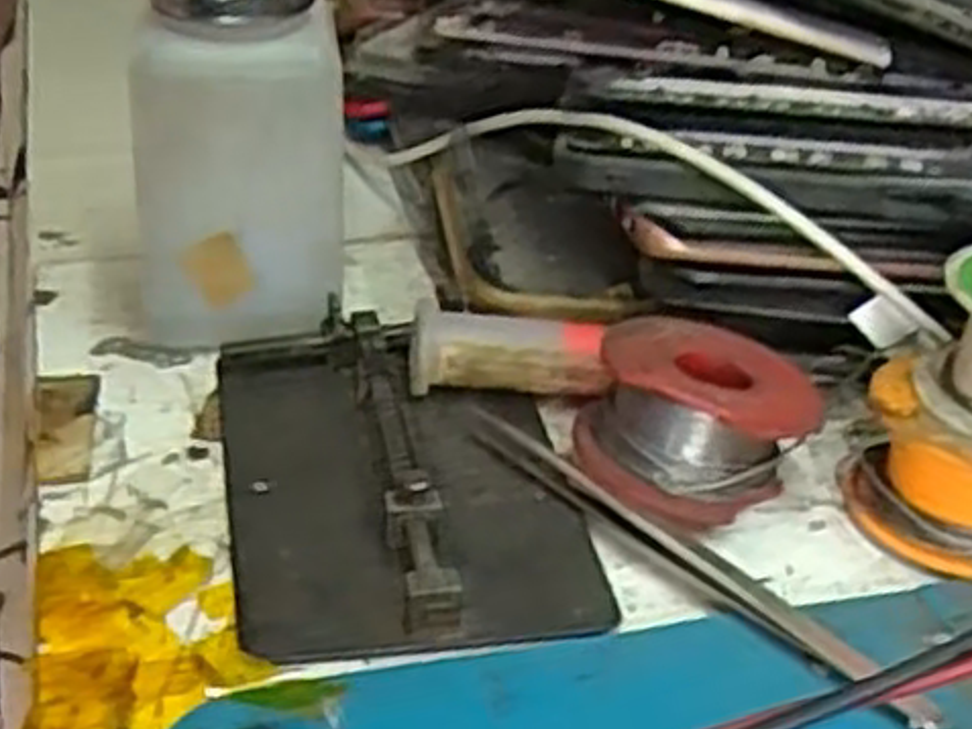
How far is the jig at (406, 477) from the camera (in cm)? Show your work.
Opposite edges: (229, 559), (601, 559)
True size ≈ 8.7 cm
Apparent size = 601 − 229 = 372 px
Focal length ≈ 1380 px
Distance = focal length × true size / apparent size = 1380 × 8.7 / 372 = 32.3 cm
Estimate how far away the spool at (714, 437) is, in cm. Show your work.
Opposite edges: (609, 327), (813, 434)
True size ≈ 5.4 cm
Apparent size = √((813 − 609)² + (434 − 327)²) = 230 px
Distance = focal length × true size / apparent size = 1380 × 5.4 / 230 = 32.4 cm
